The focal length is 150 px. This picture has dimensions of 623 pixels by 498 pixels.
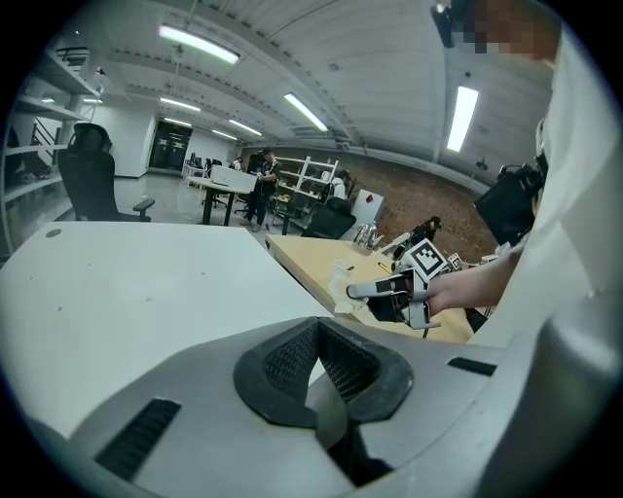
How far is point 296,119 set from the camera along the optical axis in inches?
127.26

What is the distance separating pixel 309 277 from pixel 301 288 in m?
0.087

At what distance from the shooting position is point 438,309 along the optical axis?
0.207m

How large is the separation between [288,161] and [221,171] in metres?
3.009

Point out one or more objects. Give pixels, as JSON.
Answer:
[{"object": "office chair", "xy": [90, 179]}]

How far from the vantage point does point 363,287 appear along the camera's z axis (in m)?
0.246

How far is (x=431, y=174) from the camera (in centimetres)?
261.0

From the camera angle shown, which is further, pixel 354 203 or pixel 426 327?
pixel 354 203

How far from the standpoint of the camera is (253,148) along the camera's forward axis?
4.576 m

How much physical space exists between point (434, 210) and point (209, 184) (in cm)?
412.9

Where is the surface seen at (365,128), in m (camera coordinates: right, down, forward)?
(1.143, -2.672, 2.685)

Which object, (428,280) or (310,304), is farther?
(310,304)

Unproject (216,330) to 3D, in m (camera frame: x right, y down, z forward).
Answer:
(-0.153, 0.130, 0.187)

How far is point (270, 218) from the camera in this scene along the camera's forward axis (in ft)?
11.536

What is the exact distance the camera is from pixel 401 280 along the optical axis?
0.234m

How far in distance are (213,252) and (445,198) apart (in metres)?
3.924

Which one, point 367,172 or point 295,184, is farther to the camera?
point 295,184

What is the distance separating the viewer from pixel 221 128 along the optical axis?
13.169ft
